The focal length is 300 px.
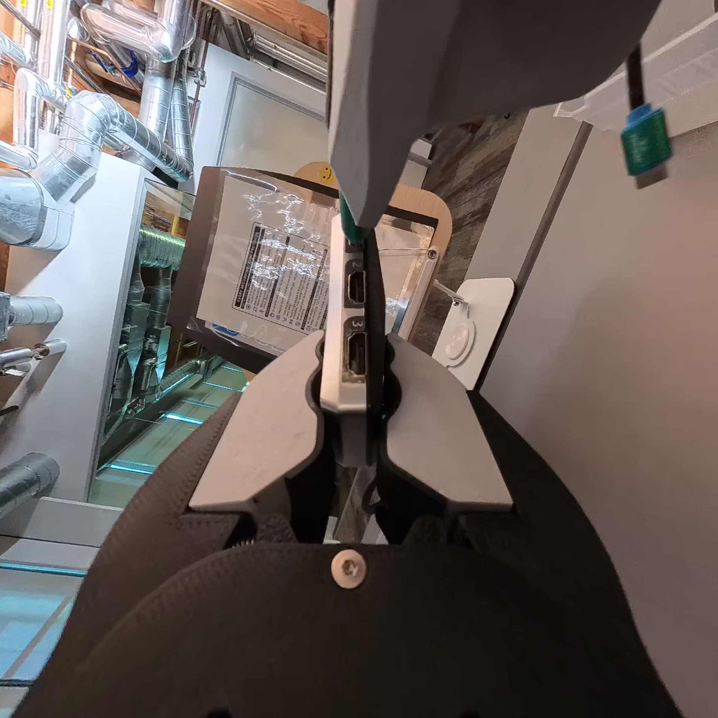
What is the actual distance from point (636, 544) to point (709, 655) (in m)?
0.06

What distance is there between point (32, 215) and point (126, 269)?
560 mm

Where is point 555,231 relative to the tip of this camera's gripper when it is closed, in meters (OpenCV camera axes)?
(0.249, -0.152, 0.237)

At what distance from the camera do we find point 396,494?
72 mm

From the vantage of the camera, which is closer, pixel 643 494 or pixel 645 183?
pixel 645 183

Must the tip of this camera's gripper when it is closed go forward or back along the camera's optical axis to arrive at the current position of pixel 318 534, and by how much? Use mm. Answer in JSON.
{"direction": "forward", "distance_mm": 95}

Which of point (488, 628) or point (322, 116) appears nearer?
point (488, 628)

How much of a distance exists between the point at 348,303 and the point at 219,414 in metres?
0.05

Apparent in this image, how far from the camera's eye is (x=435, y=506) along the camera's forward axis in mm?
64

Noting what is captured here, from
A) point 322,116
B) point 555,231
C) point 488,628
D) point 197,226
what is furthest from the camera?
point 322,116

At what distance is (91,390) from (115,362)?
29.6 centimetres

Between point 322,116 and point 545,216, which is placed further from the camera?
point 322,116

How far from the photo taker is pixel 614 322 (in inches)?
10.93

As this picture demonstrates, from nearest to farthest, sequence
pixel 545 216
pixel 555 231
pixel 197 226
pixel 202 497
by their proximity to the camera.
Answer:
1. pixel 202 497
2. pixel 555 231
3. pixel 545 216
4. pixel 197 226

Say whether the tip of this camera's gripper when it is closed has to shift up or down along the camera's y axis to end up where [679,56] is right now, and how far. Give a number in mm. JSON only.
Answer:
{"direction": "up", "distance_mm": 190}

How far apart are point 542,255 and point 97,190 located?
3054 mm

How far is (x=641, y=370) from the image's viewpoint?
0.24 meters

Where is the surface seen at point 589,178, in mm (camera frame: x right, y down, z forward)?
(271, -213, 354)

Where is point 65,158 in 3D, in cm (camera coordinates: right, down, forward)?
(-192.7, -131.4, 197.6)

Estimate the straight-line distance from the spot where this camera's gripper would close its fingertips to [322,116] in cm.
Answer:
441.5

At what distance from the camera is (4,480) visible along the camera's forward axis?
223.9 centimetres

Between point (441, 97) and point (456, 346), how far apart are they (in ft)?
1.55

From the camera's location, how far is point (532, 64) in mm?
59

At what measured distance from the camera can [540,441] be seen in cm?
31.7

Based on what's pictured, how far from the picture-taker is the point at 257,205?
1.385ft

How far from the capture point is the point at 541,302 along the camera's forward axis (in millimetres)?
371

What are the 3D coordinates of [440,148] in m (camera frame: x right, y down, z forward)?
(0.959, -2.485, 3.553)
